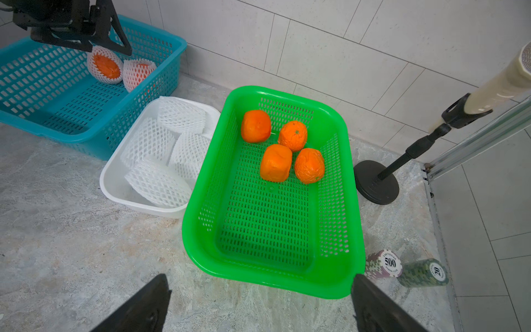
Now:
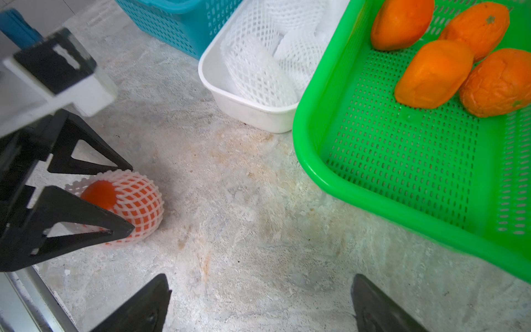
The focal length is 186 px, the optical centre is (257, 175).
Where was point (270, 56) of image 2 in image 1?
[164, 167]
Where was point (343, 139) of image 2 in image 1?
[232, 212]
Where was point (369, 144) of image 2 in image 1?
[249, 212]
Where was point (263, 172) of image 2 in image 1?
[172, 254]
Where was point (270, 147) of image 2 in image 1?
[176, 230]
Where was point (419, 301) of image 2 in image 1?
[289, 318]
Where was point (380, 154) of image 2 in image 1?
[257, 218]
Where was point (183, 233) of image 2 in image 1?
out of view
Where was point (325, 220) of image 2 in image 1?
[225, 281]
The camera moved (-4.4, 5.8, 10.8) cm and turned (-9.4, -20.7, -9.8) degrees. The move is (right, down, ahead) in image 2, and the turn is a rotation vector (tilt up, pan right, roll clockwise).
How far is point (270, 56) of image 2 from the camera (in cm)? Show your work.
Same point in image 1: (164, 167)
Lens distortion: small, but non-square pixels can throw off triangulation
Depth by eye ≈ 24.3 cm
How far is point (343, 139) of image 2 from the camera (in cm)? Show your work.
Same point in image 1: (232, 212)
Lens distortion: small
Corrected for the turn = (232, 212) rotated by (9.4, 20.7, 9.8) degrees = (296, 182)
Disparity in x = 296 - 343 = -47 px
Pixels from centre = 296 - 257 = 39 px
Depth = (focal length · move right - pixels from centre · move ahead) / disparity = (186 · (-4.4) - 39 · 10.8) / (-47) = (-818.4 - 421.2) / (-47) = -1239.6 / (-47) = 26.4 cm
